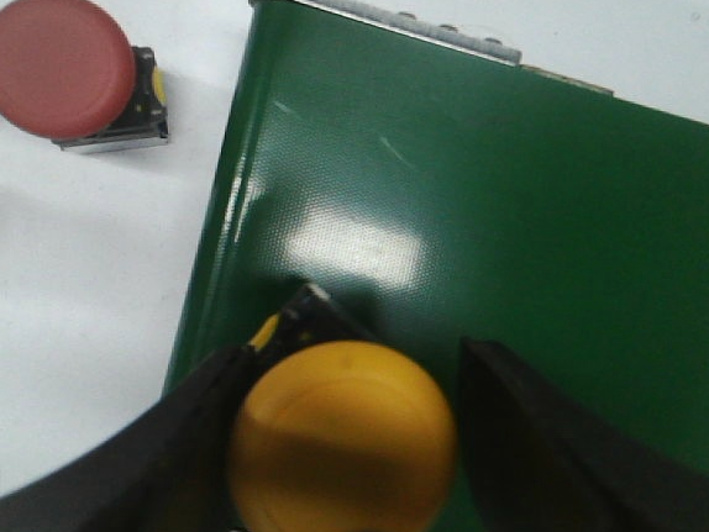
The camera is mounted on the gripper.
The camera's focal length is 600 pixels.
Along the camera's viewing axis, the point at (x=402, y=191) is 17.9cm out.
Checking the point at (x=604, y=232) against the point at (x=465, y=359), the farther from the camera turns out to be the point at (x=604, y=232).
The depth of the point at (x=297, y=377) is 10.1cm.
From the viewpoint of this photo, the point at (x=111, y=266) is 23.6cm away.
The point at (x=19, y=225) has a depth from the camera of 23.0cm.
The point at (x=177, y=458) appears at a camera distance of 8.2cm.
